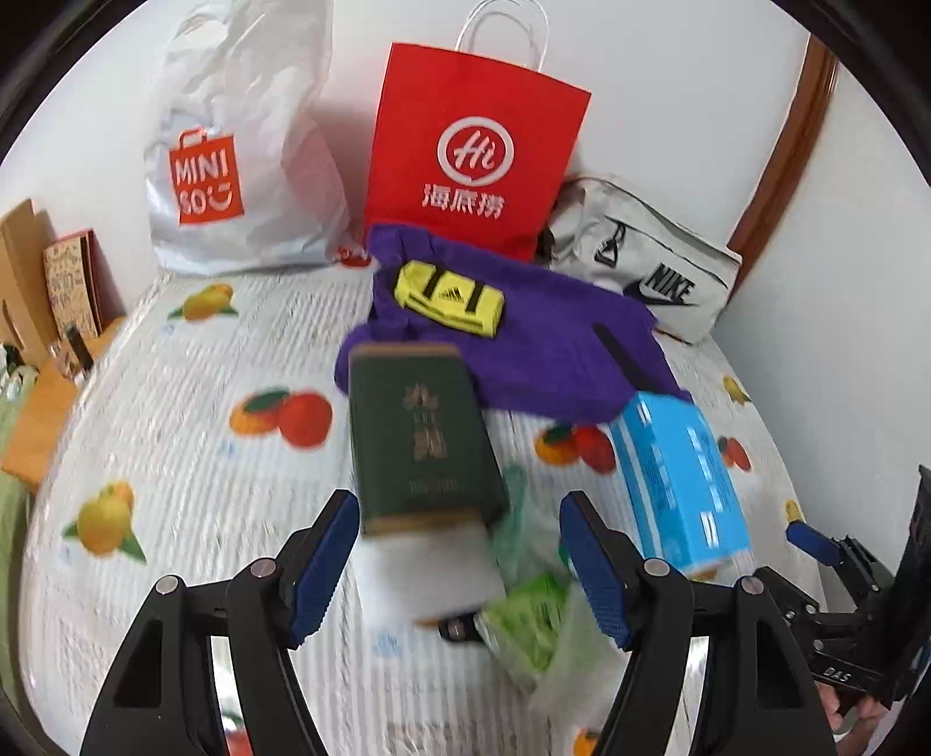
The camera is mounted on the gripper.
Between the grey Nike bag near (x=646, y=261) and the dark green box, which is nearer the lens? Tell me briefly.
The dark green box, I think.
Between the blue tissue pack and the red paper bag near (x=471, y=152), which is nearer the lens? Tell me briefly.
The blue tissue pack, I think.
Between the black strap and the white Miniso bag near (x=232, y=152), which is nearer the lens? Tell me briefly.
The white Miniso bag, I think.
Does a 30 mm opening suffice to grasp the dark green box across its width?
no
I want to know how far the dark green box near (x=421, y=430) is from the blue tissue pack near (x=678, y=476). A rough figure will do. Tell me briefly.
Best guess: 197 mm.
